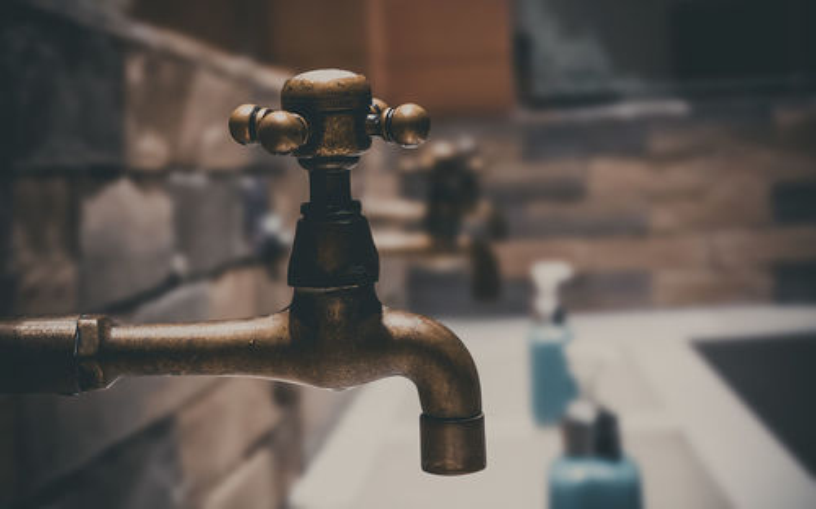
Estimate the faucet spout seen at (441, 393)'s real width, not how big it looks in the image. [meters]
I'd estimate 0.021 meters.
Estimate the black bottle cap's real width, not how big it looks in the image. [meters]
I'd estimate 0.036 meters.
Estimate the spout opening seen at (452, 444)'s real width, not how big it looks in the image. [meters]
I'd estimate 0.021 meters.
how long the handle knob seen at (328, 119) in real life
[meters]
Somewhere around 0.065 meters.
I'd like the distance from the camera to the faucet spout seen at (441, 393). [meters]
Around 0.422 meters.
Based on this photo, what's the distance between the handle knob seen at (328, 119) and the black bottle cap seen at (591, 431)? [meters]
~0.287 meters
